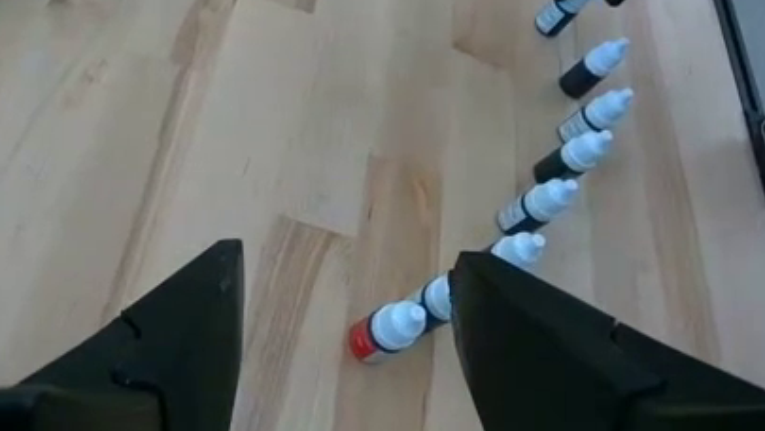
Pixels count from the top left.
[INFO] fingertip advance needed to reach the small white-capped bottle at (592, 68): 266 millimetres
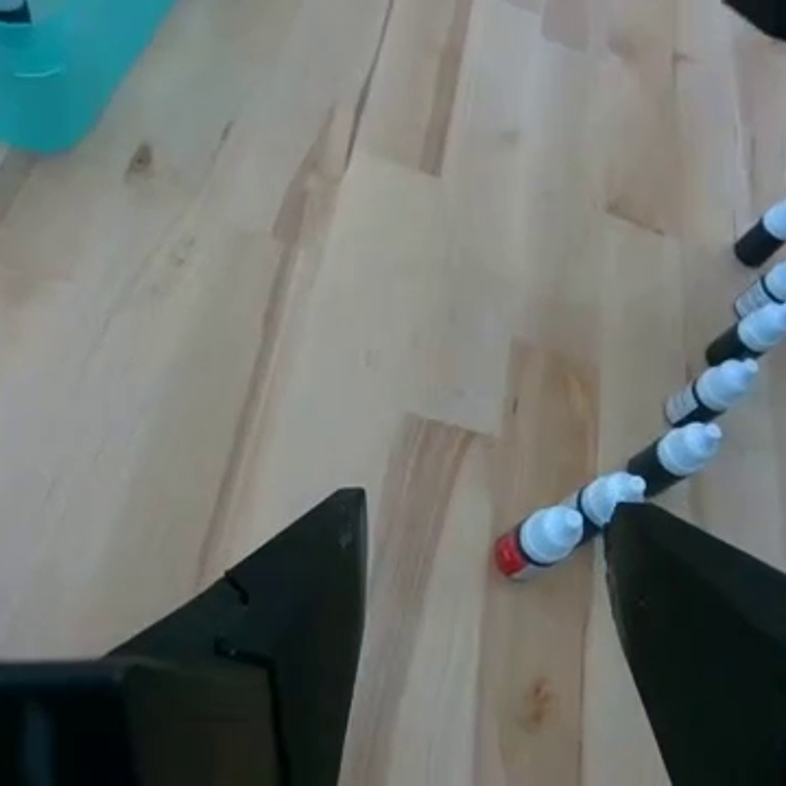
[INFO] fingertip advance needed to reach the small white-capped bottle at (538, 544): 111 millimetres
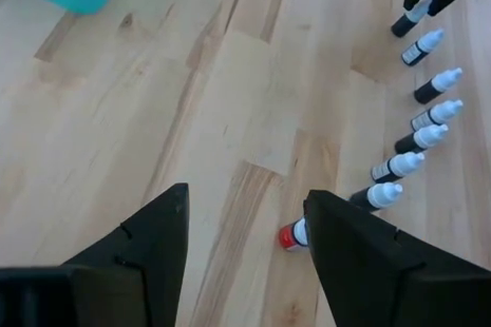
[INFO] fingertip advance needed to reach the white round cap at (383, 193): 124 millimetres
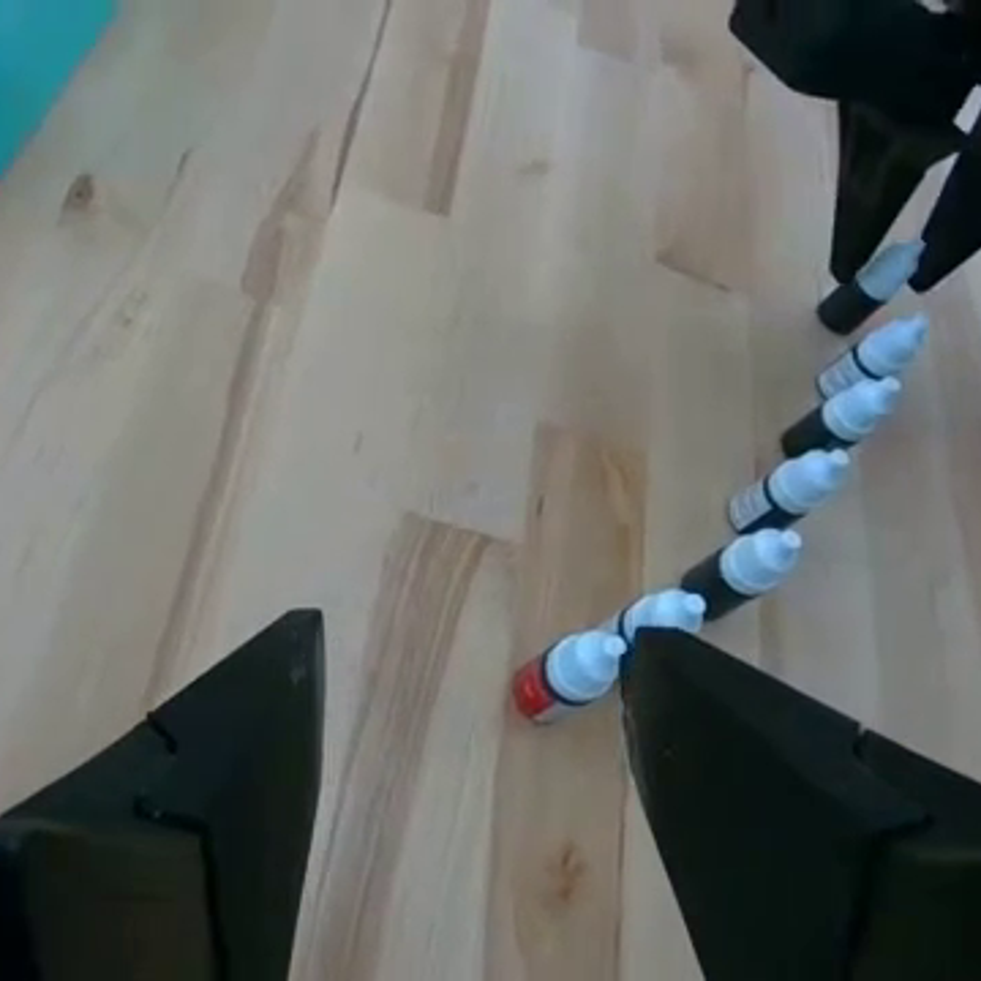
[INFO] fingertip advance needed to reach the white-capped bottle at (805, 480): 171 millimetres
